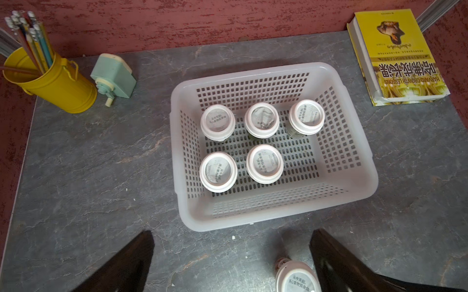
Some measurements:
Q: Say whether the basket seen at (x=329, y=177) is left of the gripper.
A: No
Q: How far do I need to slide sideways to line up with the yogurt cup seen at (x=265, y=164)?
A: Right by 64 mm
Q: Estimate how far from the lens the yogurt cup seen at (x=265, y=164) is.
A: 319 mm
Q: Depth to the basket, please.
A: 372 mm
